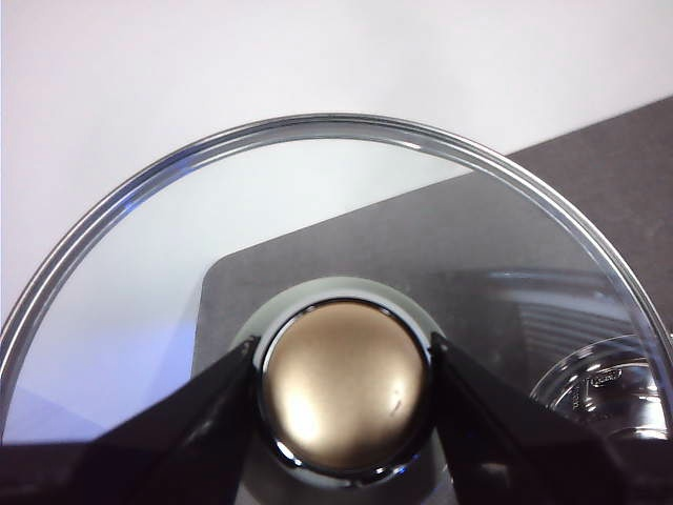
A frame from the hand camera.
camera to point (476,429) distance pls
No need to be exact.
From the viewpoint of this photo, point (476,429) is 9 cm away.
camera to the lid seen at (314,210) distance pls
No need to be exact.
From the viewpoint of this photo, the lid seen at (314,210) is 78 cm away.
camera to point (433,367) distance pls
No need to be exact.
From the viewpoint of this photo, point (433,367) is 12 cm away.
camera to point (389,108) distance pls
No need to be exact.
From the viewpoint of this photo, point (389,108) is 71 cm away.
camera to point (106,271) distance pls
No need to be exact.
From the viewpoint of this photo, point (106,271) is 78 cm away.
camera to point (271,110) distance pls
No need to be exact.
From the viewpoint of this photo, point (271,110) is 68 cm away.
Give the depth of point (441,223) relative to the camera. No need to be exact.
In camera coordinates, point (441,223) has a depth of 73 cm.
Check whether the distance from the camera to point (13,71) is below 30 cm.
no
